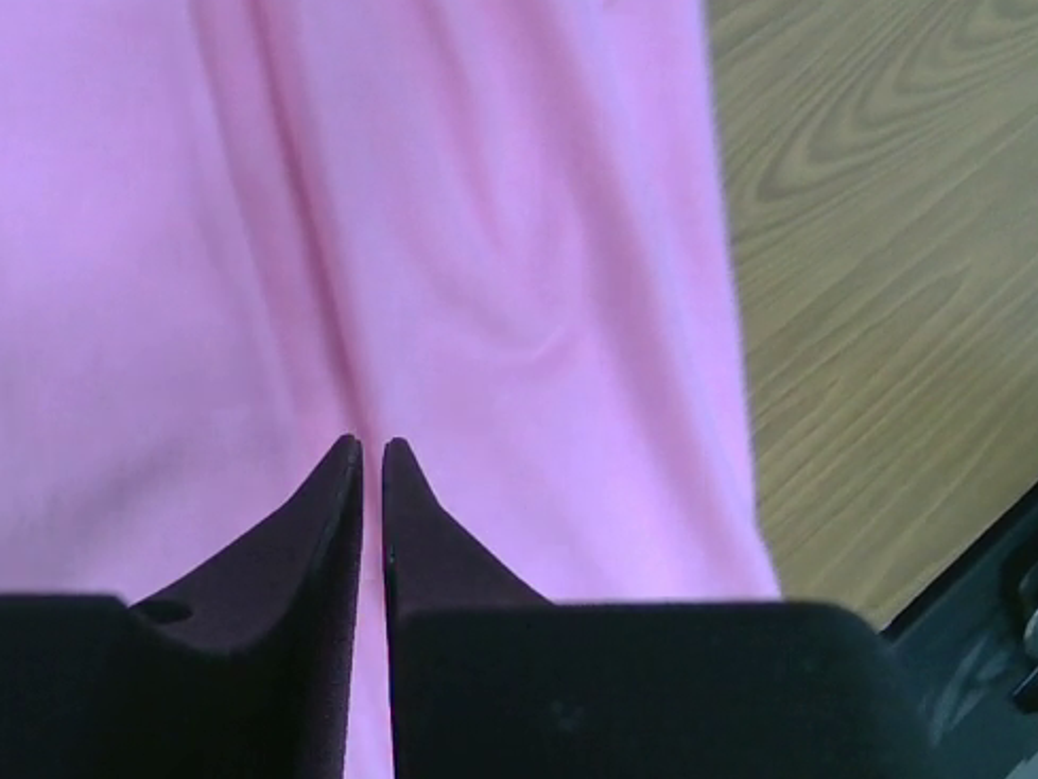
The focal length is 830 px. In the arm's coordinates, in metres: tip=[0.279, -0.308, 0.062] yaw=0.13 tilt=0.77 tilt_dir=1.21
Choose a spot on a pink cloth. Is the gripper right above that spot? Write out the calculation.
Pink cloth: at (156, 162)
Where the gripper would land: (293, 394)
Gap right in the image: about -0.027 m
Gap up in the image: about 0.052 m
Image right, in the arm's axes = (cos(yaw), sin(yaw)) = (cos(0.13), sin(0.13)) = (0.992, 0.130)
Image up, in the arm's axes = (-sin(yaw), cos(yaw)) = (-0.130, 0.992)
Move = gap right * image right + gap up * image up = -0.027 * (0.992, 0.130) + 0.052 * (-0.130, 0.992) = (-0.034, 0.048) m
Goal = tip + move = (0.279, -0.308) + (-0.034, 0.048) = (0.245, -0.260) m
Distance to move = sqrt((-0.034)^2 + 0.048^2) = 0.059 m
Lined up (within 0.02 m)? 0.059 >= 0.02, so no
